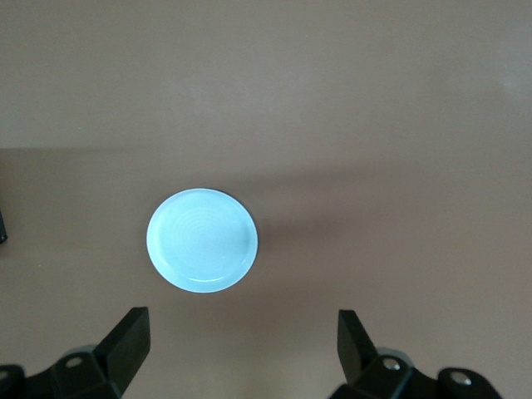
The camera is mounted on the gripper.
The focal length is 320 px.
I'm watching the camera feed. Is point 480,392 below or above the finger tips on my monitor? below
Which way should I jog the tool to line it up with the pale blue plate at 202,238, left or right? left
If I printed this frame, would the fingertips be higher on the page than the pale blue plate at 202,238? no
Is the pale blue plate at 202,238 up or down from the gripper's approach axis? down
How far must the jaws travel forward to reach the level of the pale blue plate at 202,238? about 389 millimetres
